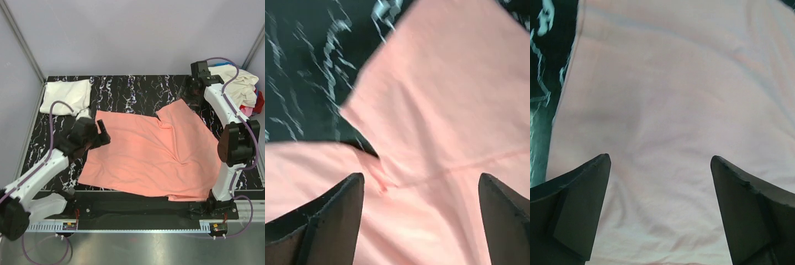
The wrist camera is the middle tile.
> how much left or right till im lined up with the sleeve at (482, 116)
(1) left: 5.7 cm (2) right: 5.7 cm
2
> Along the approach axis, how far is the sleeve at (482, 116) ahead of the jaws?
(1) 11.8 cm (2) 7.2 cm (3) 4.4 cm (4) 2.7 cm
1
